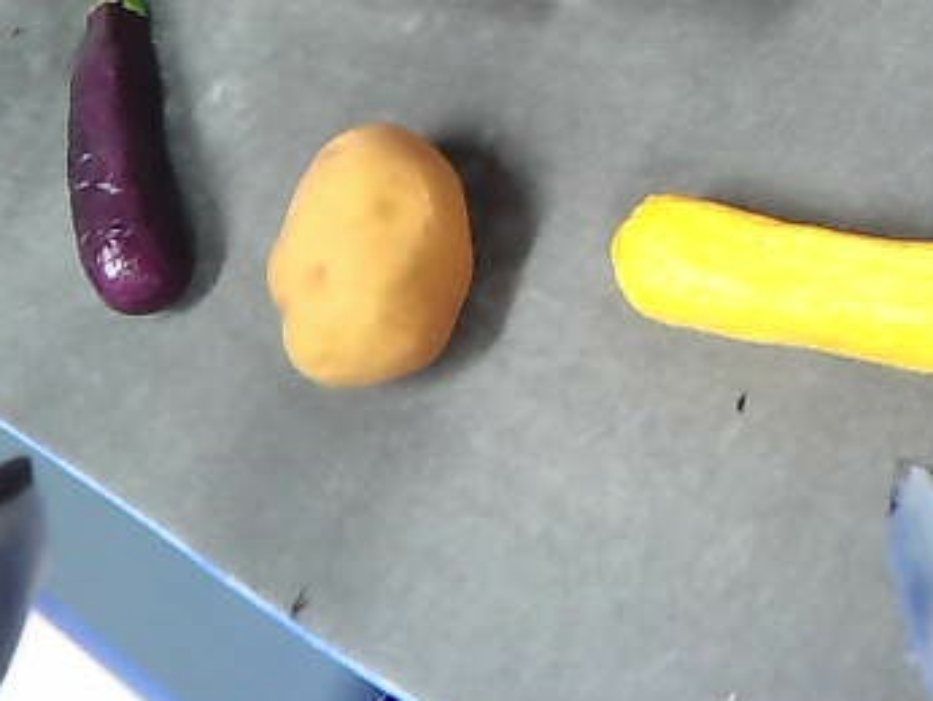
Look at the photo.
A grasp on the potato requires a jaw opening of about 0.07 meters.
The range from the camera to the potato is 0.38 meters.
